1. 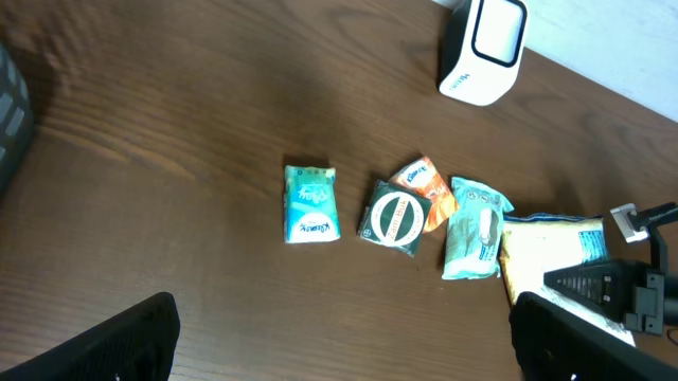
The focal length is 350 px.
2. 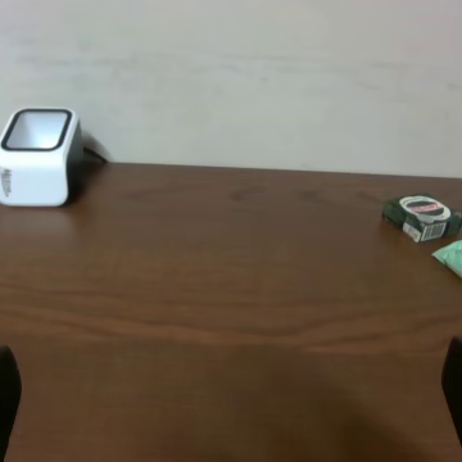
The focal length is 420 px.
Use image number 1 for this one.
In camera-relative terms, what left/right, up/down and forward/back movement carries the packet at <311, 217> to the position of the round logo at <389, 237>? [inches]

3.1 in to the right, 0.9 in down, 1.1 in forward.

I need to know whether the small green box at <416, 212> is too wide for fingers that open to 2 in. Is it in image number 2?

Yep.

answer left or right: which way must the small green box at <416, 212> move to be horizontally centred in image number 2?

Left.

